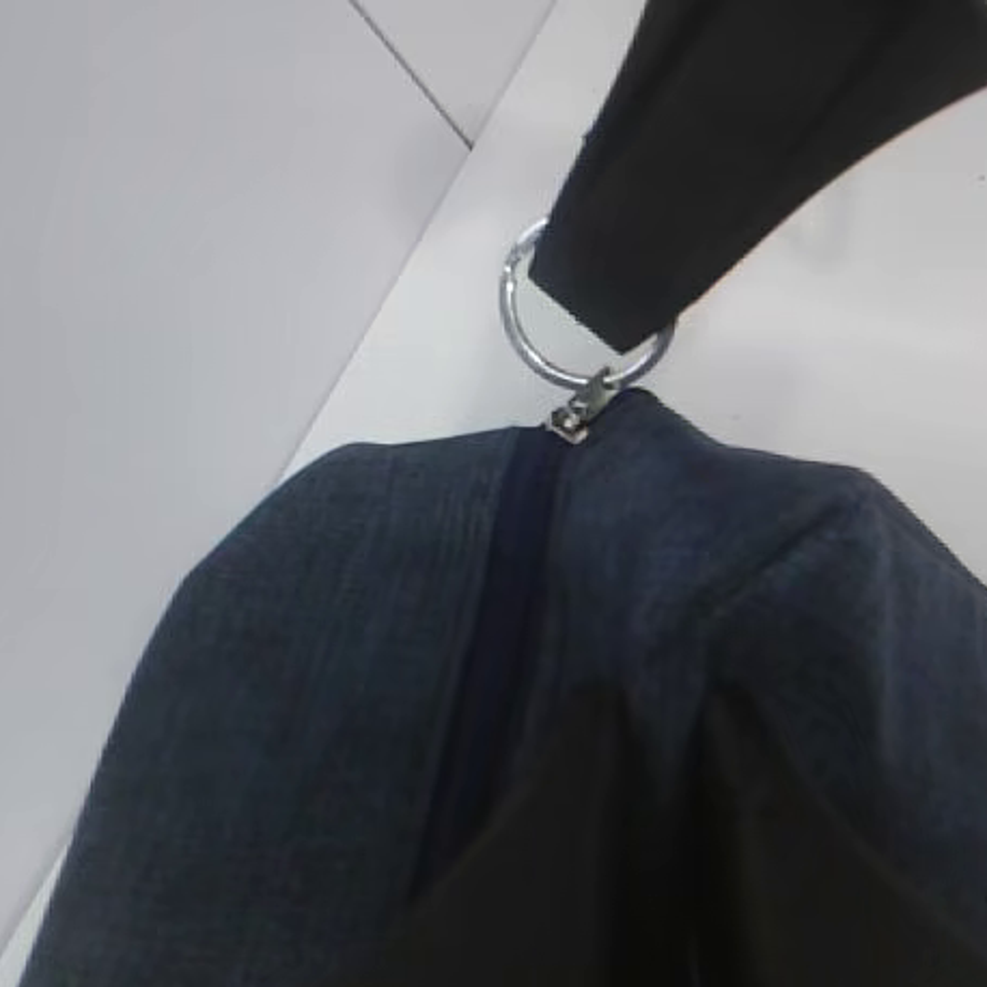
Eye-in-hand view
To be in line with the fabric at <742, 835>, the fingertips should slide 0.006 m to the right.
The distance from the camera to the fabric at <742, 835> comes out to 0.086 m.
